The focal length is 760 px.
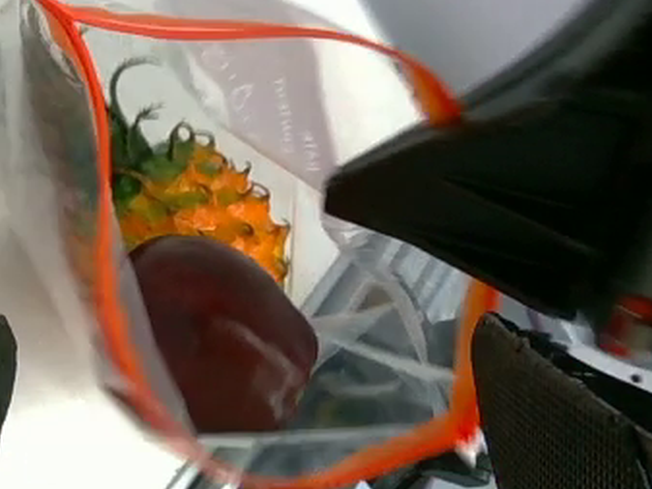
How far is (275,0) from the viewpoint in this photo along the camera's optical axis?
1.708ft

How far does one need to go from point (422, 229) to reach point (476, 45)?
469mm

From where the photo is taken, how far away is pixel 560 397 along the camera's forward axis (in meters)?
0.112

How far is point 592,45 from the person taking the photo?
0.606ft

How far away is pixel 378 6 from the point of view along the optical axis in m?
0.660

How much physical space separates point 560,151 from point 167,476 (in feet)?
0.989

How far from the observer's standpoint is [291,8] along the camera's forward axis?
531mm

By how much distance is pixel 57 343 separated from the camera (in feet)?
1.213

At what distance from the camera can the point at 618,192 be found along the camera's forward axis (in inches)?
7.49

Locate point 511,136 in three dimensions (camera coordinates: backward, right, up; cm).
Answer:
(-19.5, 4.6, 2.8)

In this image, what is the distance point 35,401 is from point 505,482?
0.284 meters

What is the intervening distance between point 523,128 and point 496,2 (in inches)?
18.11

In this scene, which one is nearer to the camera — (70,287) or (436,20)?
(70,287)

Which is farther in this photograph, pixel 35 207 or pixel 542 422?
pixel 35 207

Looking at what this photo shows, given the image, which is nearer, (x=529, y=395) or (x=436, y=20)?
(x=529, y=395)

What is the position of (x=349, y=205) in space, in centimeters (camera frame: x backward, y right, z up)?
(-22.6, 0.6, 1.2)

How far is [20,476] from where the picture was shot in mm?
348

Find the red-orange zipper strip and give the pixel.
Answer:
[207,29]
